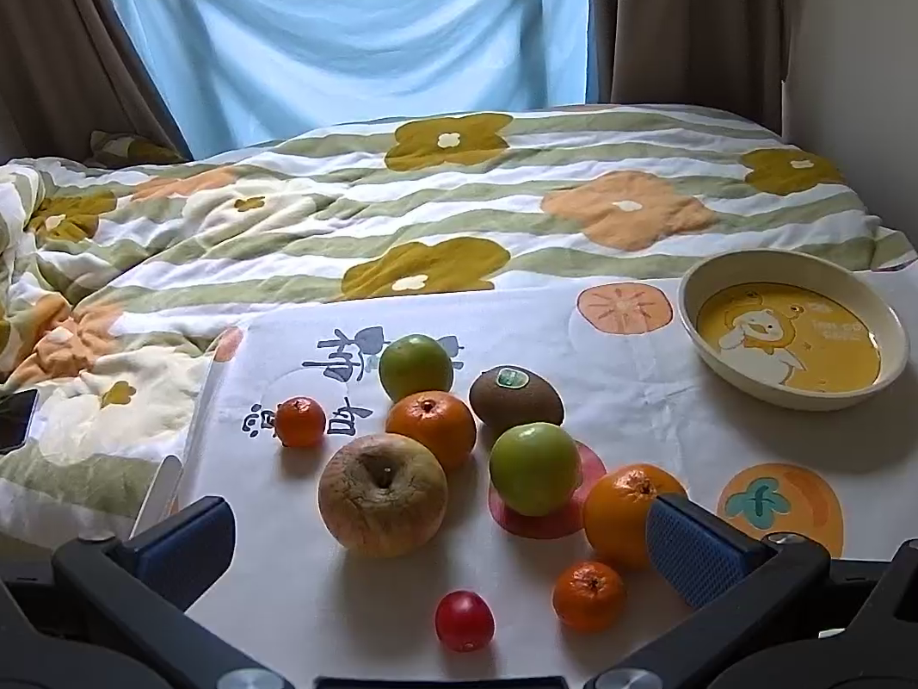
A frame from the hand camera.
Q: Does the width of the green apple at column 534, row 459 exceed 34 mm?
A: Yes.
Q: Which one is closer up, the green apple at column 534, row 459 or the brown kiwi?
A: The green apple.
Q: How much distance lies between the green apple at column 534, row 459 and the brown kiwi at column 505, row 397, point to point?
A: 67 mm.
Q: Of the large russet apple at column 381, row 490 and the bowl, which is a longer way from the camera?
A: The bowl.
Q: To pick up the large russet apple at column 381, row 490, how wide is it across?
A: 71 mm.
